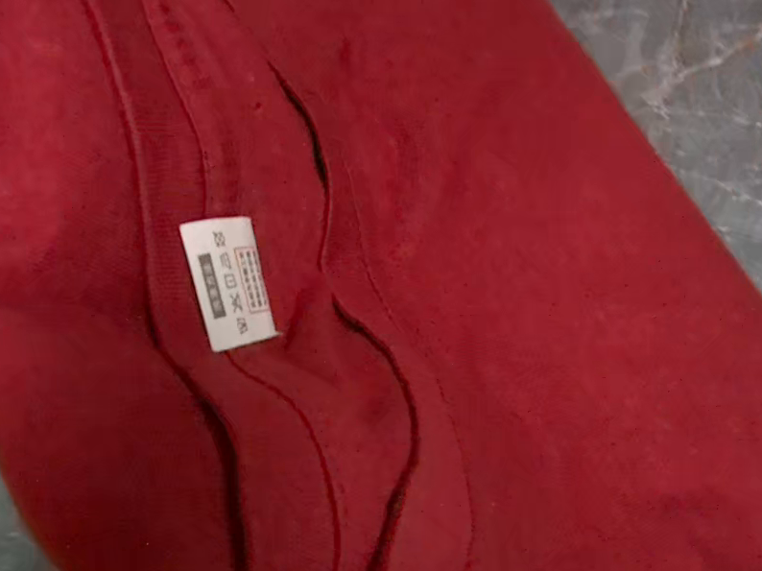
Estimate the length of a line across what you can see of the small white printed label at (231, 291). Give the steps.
Physical span ≈ 3.5 cm
Endpoints: (213, 219), (245, 343)
Span in pixels = √((245 − 213)² + (343 − 219)²) = 128 px
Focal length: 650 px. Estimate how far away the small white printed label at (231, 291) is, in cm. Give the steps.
Depth = focal length × physical span / span in pixels = 650 × 3.5 / 128 = 17.8 cm
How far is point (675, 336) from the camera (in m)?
0.20
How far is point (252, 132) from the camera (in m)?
0.21
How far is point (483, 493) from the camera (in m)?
0.19
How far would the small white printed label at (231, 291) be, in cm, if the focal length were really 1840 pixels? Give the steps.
Depth = focal length × physical span / span in pixels = 1840 × 3.5 / 128 = 50.3 cm
